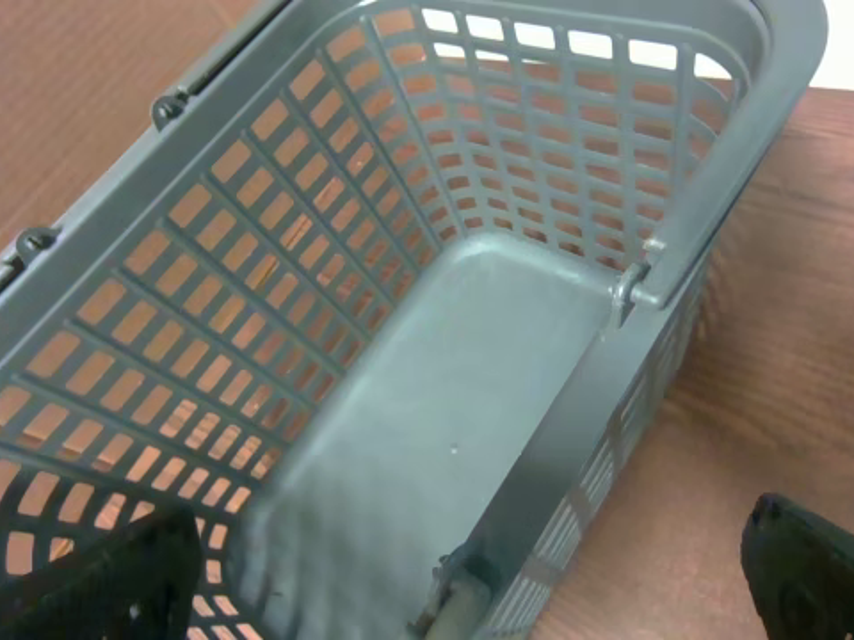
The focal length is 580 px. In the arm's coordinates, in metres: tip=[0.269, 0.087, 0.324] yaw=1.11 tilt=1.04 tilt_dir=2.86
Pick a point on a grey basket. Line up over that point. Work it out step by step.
Grey basket: pixel (205, 354)
Where the gripper would land: (532, 578)
Gap right in the picture ≈ -0.232 m
Gap up in the picture ≈ 0.157 m
Picture right, in the arm's axes = (cos(yaw), sin(yaw)) = (cos(1.11), sin(1.11)) = (0.445, 0.896)
Picture up, in the arm's axes = (-sin(yaw), cos(yaw)) = (-0.896, 0.445)
Move = gap right · picture right + gap up · picture up = -0.232 · (0.445, 0.896) + 0.157 · (-0.896, 0.445) = (-0.244, -0.138) m
New position = tip + move = (0.269, 0.087) + (-0.244, -0.138) = (0.025, -0.051) m
Distance to move = √((-0.244)² + (-0.138)²) = 0.280 m
Lined up before moving (within 0.02 m)? 0.280 ≥ 0.02, so no
